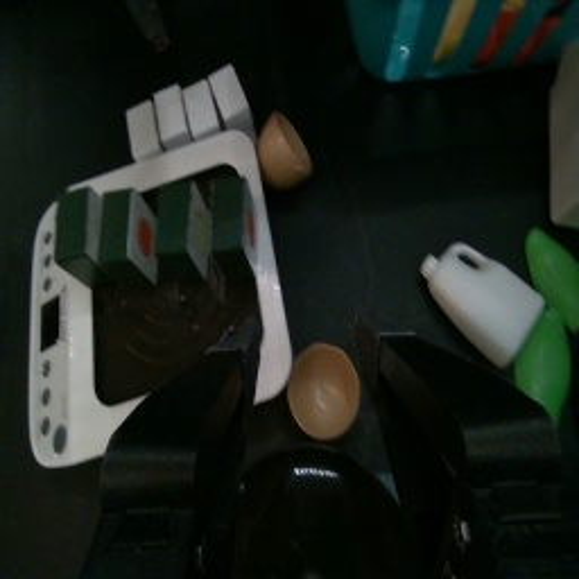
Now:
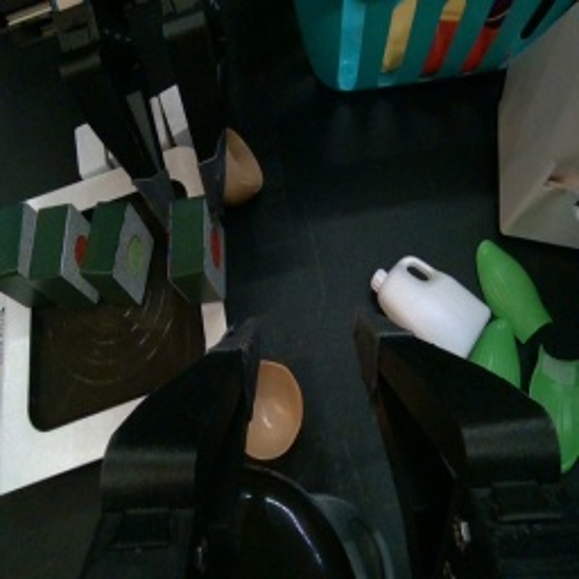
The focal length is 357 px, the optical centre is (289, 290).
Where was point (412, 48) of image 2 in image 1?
[467, 34]
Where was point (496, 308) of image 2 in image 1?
[548, 298]
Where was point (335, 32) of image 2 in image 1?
[391, 18]
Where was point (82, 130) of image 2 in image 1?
[133, 112]
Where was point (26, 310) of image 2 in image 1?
[86, 290]
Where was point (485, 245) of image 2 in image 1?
[534, 234]
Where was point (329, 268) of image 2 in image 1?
[377, 254]
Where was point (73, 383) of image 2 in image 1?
[135, 361]
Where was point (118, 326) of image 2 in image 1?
[176, 307]
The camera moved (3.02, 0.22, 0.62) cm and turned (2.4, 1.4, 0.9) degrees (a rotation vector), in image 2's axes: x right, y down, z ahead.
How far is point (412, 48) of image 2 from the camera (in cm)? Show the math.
Same point in image 1: (467, 34)
Lens distortion: small, but non-square pixels can throw off triangulation
Depth by eye ≈ 25.3 cm
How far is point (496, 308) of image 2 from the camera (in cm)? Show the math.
Same point in image 1: (548, 298)
Lens distortion: small
Corrected for the turn = (548, 298) rotated by (-2.4, -1.4, -0.9) degrees = (536, 309)
Disparity in x = 536 − 496 = 40 px
Pixels from centre = 536 − 289 = 247 px
Depth = (focal length × move right − pixels from centre × move ahead) / disparity = (357 × 3.02 − 247 × 0.62) / 40 = (1078.14 − 153.14) / 40 = 925 / 40 = 23.1 cm
